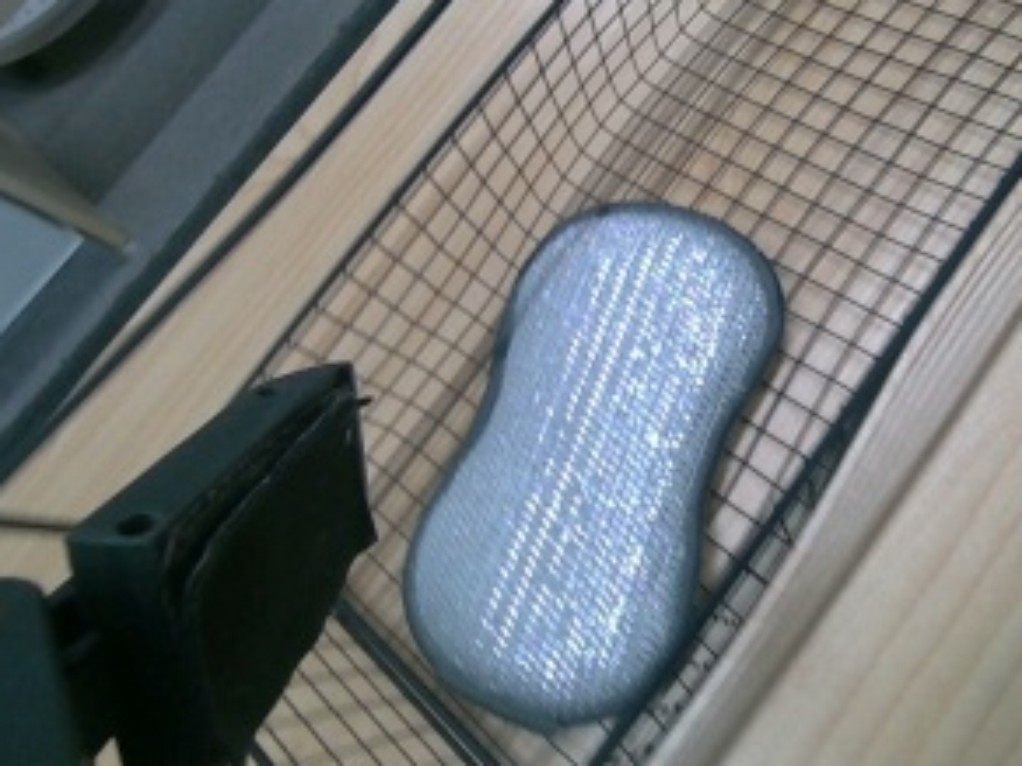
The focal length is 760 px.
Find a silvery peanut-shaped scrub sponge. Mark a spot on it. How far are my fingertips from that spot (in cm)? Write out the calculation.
Where the fingertips would meet: pixel (684, 400), depth ~ 11.4 cm
Silvery peanut-shaped scrub sponge: pixel (607, 463), depth ~ 24.3 cm
Ahead = object depth - fingertip depth = 24.3 - 11.4 = 12.9 cm
Right of the fingertips ~ -1.4 cm
Down from the fingertips ~ 2.9 cm
Distance = sqrt(ahead**2 + right**2 + down**2) = sqrt(12.9**2 + (-1.4)**2 + 2.9**2) = 13.3 cm
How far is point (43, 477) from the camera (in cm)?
35.7
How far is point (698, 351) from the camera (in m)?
0.248
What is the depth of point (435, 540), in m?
0.254
